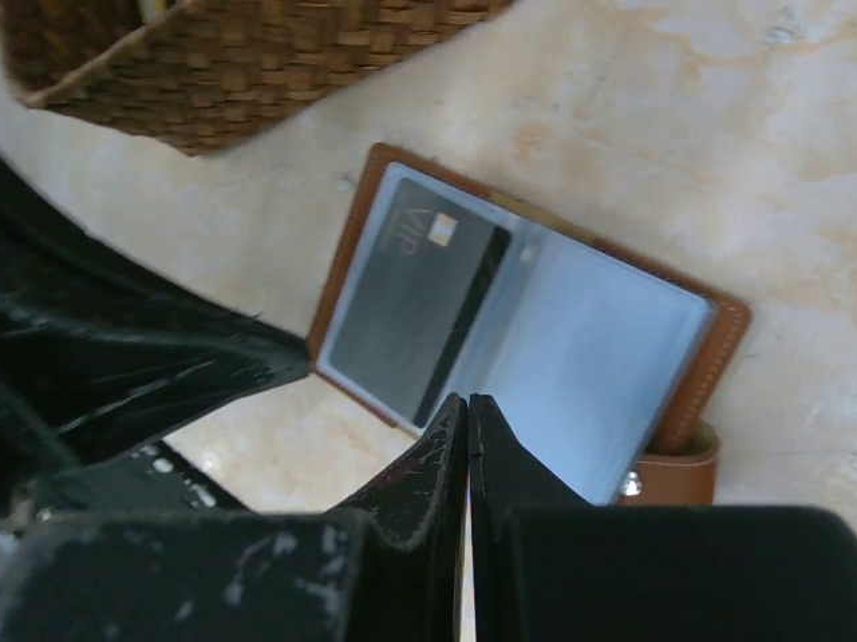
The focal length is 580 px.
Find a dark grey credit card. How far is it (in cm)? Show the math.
Position in the image: (430, 268)
Edges: (372, 393), (457, 205)
Apparent size = √((457 − 372)² + (393 − 205)²) = 206 px
Physical size ≈ 8.3 cm
Distance = focal length × physical size / apparent size = 580 × 8.3 / 206 = 23.4 cm
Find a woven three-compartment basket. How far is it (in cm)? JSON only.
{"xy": [193, 79], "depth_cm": 21.2}
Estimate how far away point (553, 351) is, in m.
0.205
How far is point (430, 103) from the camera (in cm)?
23.1
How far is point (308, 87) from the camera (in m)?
0.236
